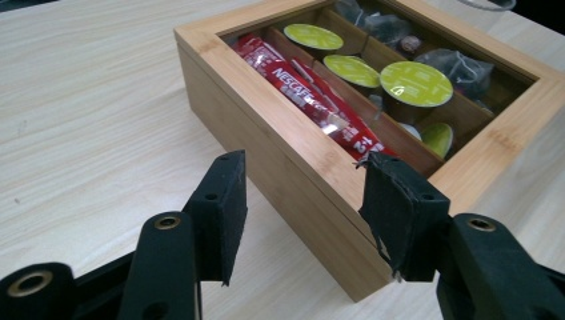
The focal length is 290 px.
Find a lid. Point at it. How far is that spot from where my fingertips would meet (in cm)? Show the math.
Where the fingertips would meet: pixel (307, 179), depth ≈ 11.4 cm
Lid: pixel (415, 83), depth ≈ 21.7 cm
Forward = object depth − fingertip depth = 21.7 − 11.4 = 10.3 cm
Right of the fingertips ≈ 9.0 cm
Down from the fingertips ≈ -6.5 cm
Distance = √(forward² + right² + down²) = √(10.3² + 9.0² + (-6.5)²) = 15.1 cm
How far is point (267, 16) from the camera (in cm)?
24.4
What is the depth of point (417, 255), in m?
0.076
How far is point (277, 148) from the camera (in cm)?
17.9
